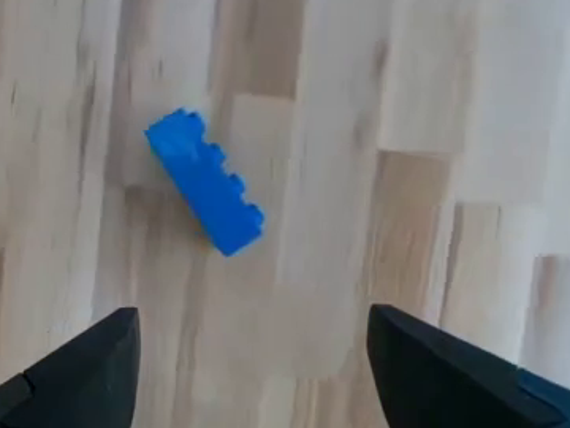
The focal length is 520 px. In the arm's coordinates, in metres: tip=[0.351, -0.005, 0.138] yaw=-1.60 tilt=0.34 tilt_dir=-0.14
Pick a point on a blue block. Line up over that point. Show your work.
Blue block: pixel (205, 183)
Going straight down, the gripper lands at: (220, 267)
Error right in the image ≈ -0.008 m
Error up in the image ≈ 0.039 m
Image right, in the arm's axes = (cos(yaw), sin(yaw)) = (cos(-1.60), sin(-1.60)) = (-0.029, -1.000)
Image up, in the arm's axes = (-sin(yaw), cos(yaw)) = (1.000, -0.029)
Move = error right × image right + error up × image up = -0.008 × (-0.029, -1.000) + 0.039 × (1.000, -0.029) = (0.039, 0.007) m
Target = tip + move = (0.351, -0.005) + (0.039, 0.007) = (0.390, 0.002) m
Distance to move = √(0.039² + 0.007²) = 0.040 m
Lined up before the move (within 0.02 m)? 0.040 ≥ 0.02, so no
